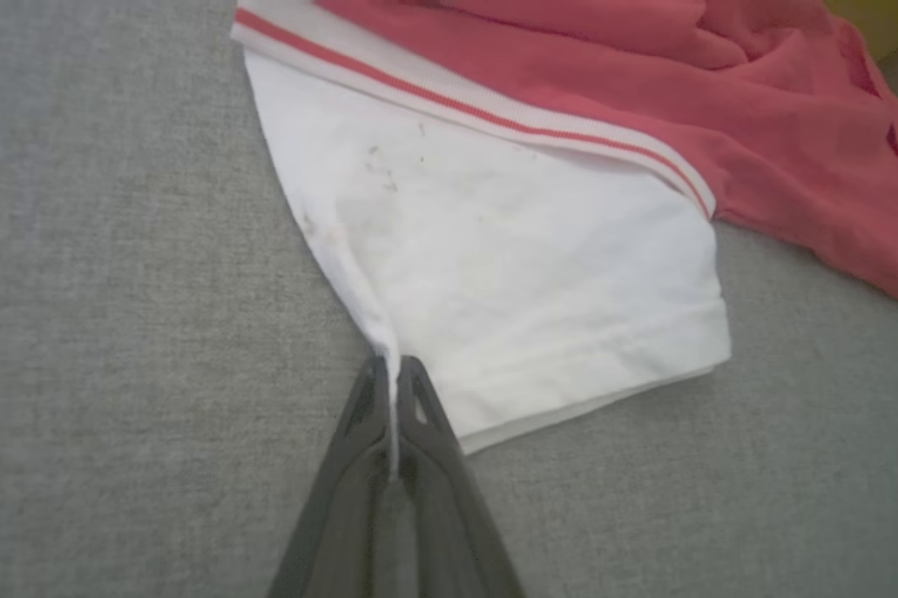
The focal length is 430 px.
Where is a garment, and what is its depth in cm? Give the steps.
Location: (514, 255)
Opposite edges: (303, 235), (726, 359)
Apparent size = √((726 − 303)² + (359 − 235)²) = 441 px
Actual size ≈ 11.7 cm
Distance from the camera = focal length × actual size ÷ apparent size = 430 × 11.7 ÷ 441 = 11.4 cm
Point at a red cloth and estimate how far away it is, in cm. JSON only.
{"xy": [800, 162], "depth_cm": 17.7}
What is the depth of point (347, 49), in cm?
12.1
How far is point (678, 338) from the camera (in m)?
0.111
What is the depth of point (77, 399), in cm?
8.2
